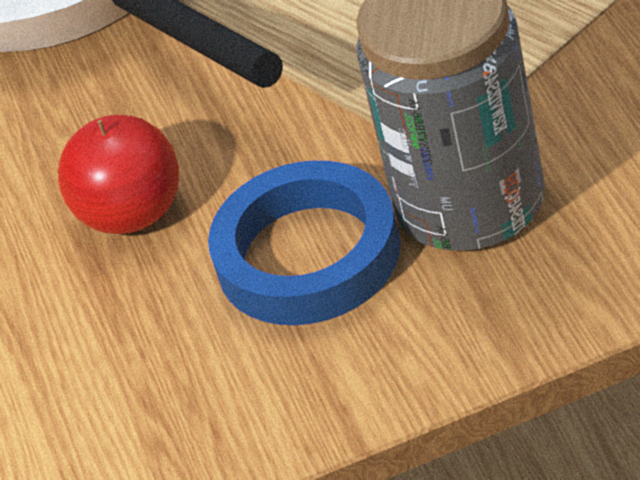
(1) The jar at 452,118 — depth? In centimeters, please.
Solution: 118
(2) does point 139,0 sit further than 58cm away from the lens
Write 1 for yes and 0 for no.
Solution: 1
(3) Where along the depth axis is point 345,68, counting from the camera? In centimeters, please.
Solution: 138
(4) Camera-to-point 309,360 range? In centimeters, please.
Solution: 122
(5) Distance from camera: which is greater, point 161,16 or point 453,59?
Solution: point 161,16
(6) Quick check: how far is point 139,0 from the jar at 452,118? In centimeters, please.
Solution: 29
